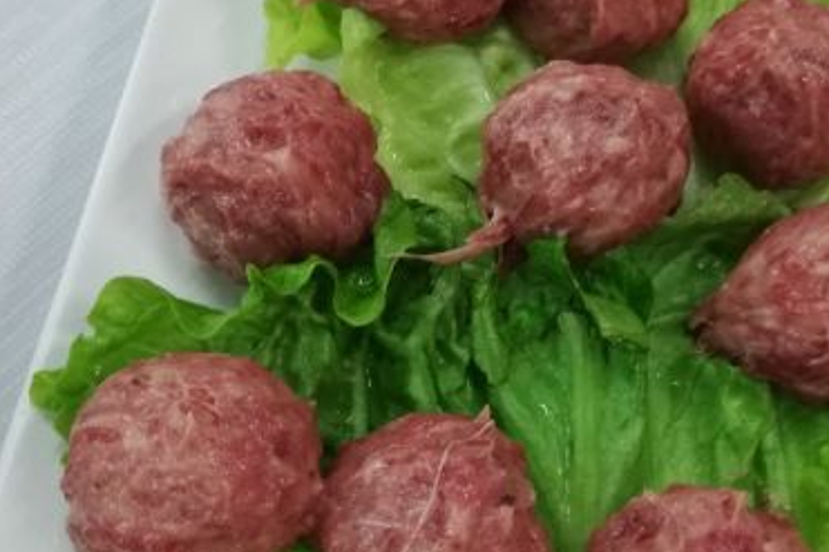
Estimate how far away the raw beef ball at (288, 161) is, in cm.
24.0
